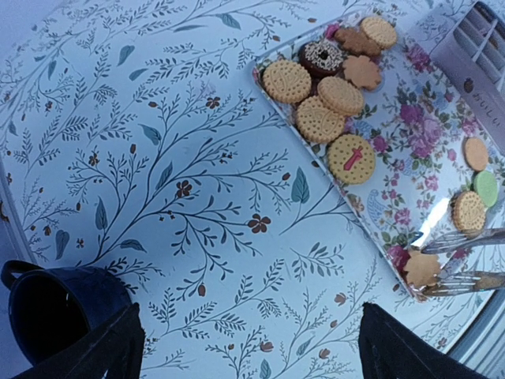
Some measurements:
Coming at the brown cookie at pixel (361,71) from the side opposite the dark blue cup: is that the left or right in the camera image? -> right
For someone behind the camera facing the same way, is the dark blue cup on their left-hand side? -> yes
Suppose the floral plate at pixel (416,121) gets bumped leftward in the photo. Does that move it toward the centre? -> yes
